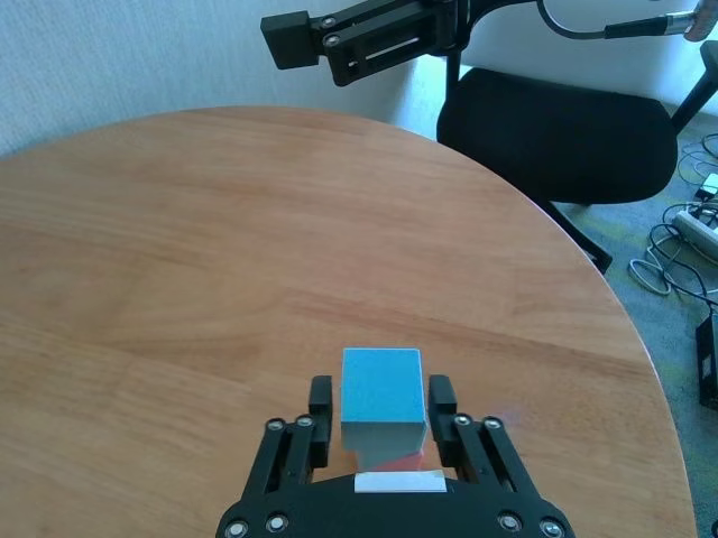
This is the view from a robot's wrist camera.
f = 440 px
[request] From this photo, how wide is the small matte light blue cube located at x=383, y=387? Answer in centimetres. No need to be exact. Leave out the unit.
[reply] 3
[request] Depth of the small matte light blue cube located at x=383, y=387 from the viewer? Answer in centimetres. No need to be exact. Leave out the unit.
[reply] 16
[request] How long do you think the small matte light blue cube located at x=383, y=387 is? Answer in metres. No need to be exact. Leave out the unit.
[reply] 0.05
